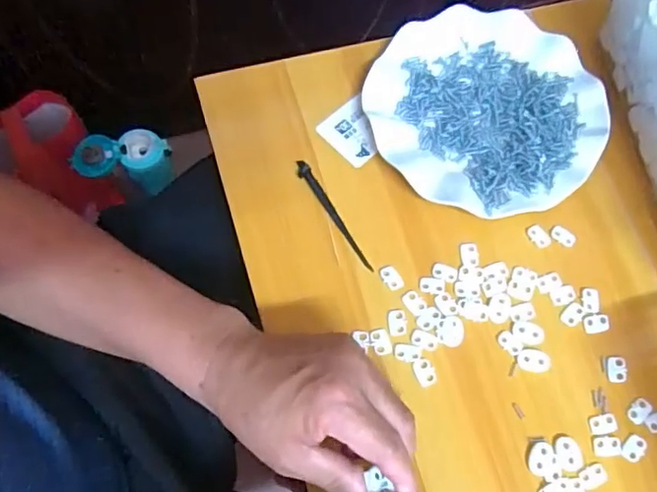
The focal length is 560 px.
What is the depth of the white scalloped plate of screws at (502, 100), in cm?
44.6
